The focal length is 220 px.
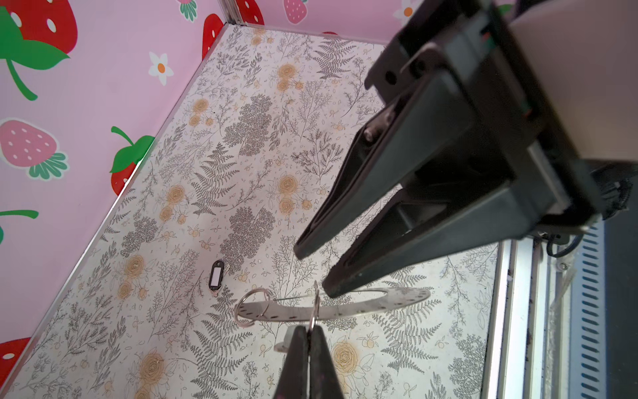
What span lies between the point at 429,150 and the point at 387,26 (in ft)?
2.037

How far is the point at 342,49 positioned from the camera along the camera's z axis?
1.745ft

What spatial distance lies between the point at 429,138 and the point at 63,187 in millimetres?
604

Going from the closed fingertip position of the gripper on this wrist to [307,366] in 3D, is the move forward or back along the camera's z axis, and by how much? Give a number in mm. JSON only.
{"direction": "back", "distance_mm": 20}

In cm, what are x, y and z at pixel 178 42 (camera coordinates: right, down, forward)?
(-31.7, -37.9, 53.9)

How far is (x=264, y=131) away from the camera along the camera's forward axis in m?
0.486

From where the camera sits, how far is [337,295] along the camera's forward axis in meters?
0.099

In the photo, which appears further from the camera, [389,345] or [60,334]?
[60,334]

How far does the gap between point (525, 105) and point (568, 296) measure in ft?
1.348

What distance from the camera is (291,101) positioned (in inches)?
19.77

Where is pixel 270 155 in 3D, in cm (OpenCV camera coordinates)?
(-8.1, -10.4, 46.4)

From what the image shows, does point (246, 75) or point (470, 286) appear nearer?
point (470, 286)

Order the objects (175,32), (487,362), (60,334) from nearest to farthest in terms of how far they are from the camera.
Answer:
(487,362) < (60,334) < (175,32)

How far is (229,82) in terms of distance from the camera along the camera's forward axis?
0.548 meters

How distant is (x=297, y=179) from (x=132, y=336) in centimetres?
38.8

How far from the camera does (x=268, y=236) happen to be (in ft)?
1.344

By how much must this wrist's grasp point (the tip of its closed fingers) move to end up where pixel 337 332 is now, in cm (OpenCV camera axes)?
(4.3, 12.8, 25.2)

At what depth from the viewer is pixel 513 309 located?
12.82 inches

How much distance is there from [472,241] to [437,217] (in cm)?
1.4

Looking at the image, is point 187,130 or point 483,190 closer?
point 483,190

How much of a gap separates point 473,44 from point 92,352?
0.604 meters

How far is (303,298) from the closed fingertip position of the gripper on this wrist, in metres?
0.288

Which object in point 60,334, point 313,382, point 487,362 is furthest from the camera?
point 60,334

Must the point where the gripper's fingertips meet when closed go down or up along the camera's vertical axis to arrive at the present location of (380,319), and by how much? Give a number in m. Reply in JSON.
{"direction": "down", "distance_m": 0.107}

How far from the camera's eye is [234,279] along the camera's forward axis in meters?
0.394

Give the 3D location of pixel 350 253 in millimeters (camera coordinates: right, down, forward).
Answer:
(20, 20, 112)

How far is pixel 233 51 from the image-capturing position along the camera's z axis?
0.582 meters
